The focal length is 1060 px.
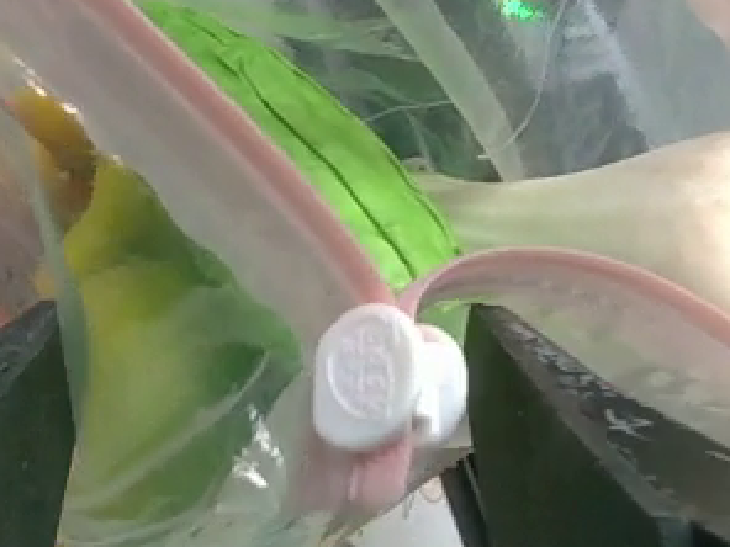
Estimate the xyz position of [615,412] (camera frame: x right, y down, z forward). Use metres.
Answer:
(0.024, 0.013, 0.105)

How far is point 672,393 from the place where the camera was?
0.17 m

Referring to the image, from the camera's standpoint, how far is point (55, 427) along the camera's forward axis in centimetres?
13.0

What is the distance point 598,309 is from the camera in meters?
0.16

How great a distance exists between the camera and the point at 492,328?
13.5cm

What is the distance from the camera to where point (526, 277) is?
0.15 meters

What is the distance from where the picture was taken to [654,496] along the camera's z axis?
0.08 m

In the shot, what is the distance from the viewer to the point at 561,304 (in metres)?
0.16

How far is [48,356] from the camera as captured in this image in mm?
126

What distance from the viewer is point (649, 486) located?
8.6cm

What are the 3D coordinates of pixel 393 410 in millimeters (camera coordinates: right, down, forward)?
(3, 14, 114)
